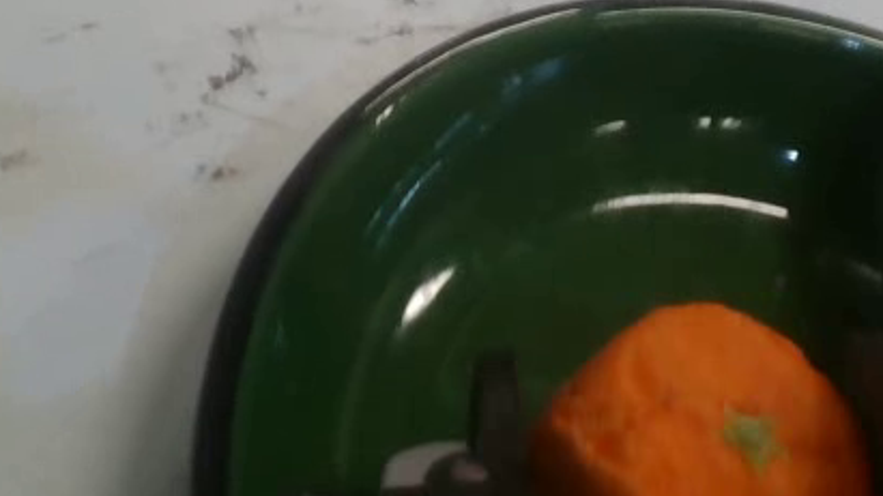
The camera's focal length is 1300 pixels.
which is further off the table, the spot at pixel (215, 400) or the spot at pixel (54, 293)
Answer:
The spot at pixel (215, 400)
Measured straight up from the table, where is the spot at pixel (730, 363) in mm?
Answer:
50 millimeters
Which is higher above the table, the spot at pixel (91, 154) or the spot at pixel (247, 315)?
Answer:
The spot at pixel (247, 315)
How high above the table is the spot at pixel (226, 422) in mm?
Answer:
32 millimeters
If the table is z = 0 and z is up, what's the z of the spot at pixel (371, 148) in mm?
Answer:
31 millimeters
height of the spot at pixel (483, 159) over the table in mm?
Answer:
17 millimeters
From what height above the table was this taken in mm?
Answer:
203 millimeters
